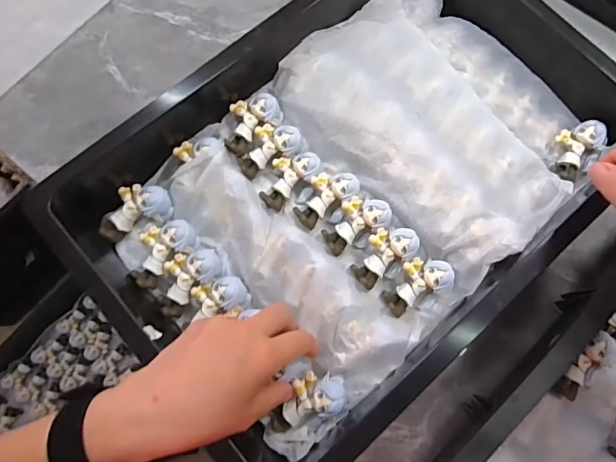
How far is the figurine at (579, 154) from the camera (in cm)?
39.5
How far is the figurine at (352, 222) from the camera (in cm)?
36.1
